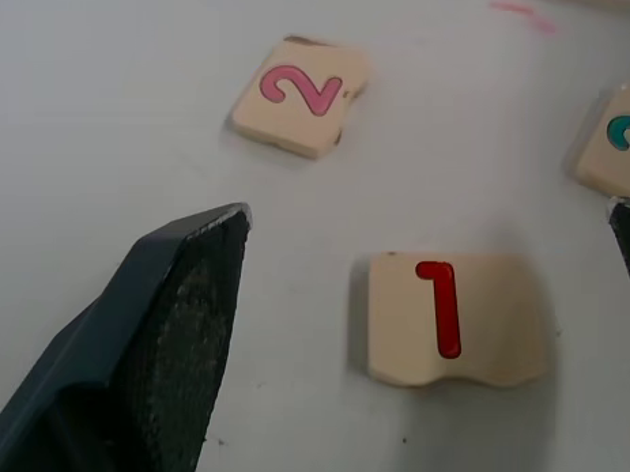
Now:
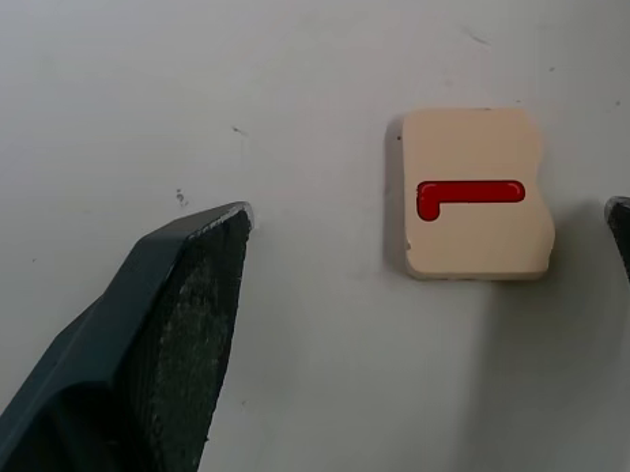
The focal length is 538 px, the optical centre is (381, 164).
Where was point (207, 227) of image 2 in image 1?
on the gripper
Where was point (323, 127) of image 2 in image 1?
[315, 435]
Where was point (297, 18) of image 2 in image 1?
[281, 291]
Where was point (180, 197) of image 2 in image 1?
out of view
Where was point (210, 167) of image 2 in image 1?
out of view
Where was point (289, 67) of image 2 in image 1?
[274, 356]
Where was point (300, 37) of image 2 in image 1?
[285, 316]
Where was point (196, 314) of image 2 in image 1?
on the gripper
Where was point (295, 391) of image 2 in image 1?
out of view
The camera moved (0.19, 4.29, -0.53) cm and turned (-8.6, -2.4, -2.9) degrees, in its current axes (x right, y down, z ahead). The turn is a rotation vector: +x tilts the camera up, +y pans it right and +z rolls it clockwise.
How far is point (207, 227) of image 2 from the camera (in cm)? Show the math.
Same point in image 1: it moves with the camera, so can't triangulate
Depth by eye ≈ 7.9 cm
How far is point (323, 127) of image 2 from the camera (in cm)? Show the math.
Same point in image 1: (315, 435)
Lens distortion: small
Corrected for the turn = (315, 435) rotated by (8.6, 2.4, 2.9) degrees = (330, 336)
Parallax in y = 336 - 127 = 209 px
Pixels from centre = 336 - 164 = 172 px
Depth = (focal length × move down - pixels from centre × move ahead) / parallax = (538 × 4.29 - 172 × (-0.53)) / 209 = (2308.02 - (-91.16)) / 209 = 2399.18 / 209 = 11.5 cm
